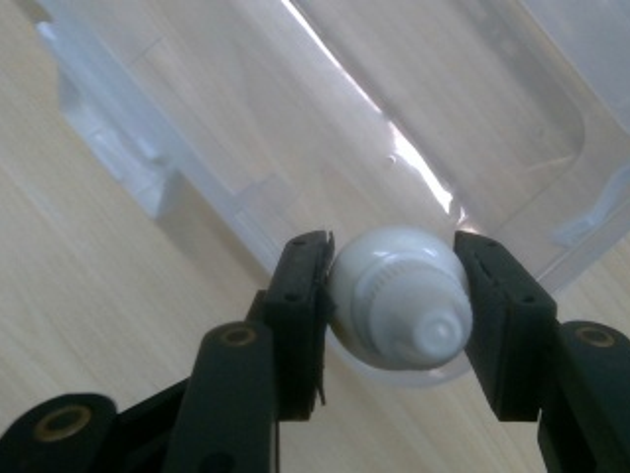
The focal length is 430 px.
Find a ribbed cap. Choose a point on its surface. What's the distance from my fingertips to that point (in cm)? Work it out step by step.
Where the fingertips would meet: at (383, 261), depth ≈ 11.2 cm
Ribbed cap: at (398, 296), depth ≈ 7.6 cm
Ahead = object depth - fingertip depth = 7.6 - 11.2 = -3.6 cm
Right of the fingertips ≈ 0.0 cm
Down from the fingertips ≈ 0.4 cm
Straight-line distance = sqrt(ahead^2 + right^2 + down^2) = sqrt((-3.6)^2 + 0.0^2 + 0.4^2) = 3.6 cm
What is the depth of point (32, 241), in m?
0.25
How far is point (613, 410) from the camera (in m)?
0.05
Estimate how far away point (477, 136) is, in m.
0.25
